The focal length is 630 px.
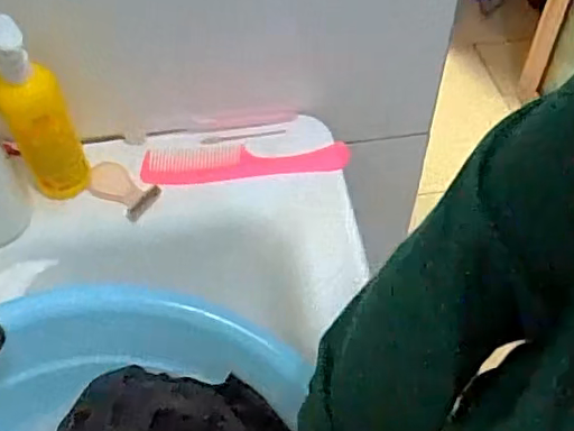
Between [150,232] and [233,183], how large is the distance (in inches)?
3.79

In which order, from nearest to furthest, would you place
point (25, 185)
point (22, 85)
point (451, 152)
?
point (22, 85)
point (25, 185)
point (451, 152)

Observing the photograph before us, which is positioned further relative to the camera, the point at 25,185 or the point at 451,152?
the point at 451,152

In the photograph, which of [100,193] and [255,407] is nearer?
[255,407]

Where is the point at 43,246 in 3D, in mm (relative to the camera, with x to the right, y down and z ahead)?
(-241, 30, 617)

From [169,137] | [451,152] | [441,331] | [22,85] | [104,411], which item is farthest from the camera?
[451,152]

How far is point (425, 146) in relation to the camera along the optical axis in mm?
763

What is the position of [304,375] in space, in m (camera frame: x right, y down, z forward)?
(0.012, 0.117, 0.482)

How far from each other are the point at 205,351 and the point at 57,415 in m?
0.12

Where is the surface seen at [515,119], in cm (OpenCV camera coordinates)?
(10.9, -4.7, 30.8)

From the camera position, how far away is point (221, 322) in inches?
19.15

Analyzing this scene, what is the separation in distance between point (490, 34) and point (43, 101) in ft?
1.56

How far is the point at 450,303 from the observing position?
0.33m

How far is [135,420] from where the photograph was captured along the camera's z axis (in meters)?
0.43

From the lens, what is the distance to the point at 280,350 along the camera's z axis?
0.48 metres

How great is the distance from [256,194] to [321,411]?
29.1cm

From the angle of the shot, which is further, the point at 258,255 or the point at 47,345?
the point at 258,255

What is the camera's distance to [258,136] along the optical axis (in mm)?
670

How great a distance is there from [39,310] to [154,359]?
94 mm

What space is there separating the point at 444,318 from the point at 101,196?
1.334ft

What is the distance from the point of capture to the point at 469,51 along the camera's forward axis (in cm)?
70.1

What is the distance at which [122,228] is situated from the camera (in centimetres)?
61.3

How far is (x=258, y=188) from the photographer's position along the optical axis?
634mm
